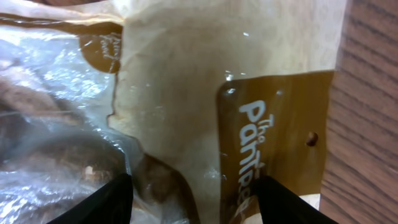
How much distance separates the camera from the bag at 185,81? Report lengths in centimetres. 9.0 centimetres
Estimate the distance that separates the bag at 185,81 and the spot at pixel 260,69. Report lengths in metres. 0.035 metres
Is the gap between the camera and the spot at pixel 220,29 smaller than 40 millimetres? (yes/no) no
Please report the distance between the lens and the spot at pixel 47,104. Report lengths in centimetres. 8.4 centimetres
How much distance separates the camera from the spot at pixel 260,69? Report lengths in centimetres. 9.3 centimetres
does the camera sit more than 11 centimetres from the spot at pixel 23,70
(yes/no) no
